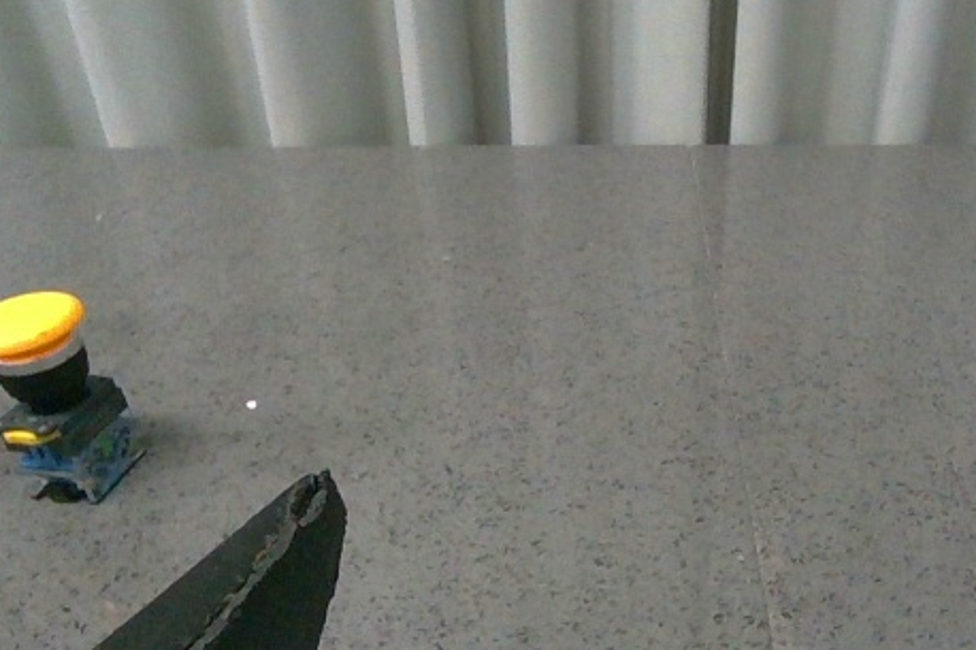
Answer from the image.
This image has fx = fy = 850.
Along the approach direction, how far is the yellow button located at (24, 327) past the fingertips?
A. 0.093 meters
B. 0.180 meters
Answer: B.
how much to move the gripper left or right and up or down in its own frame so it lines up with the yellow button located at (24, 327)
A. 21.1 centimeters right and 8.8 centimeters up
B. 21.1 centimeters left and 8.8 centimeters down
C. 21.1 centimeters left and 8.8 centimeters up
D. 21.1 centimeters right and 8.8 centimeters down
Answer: B.
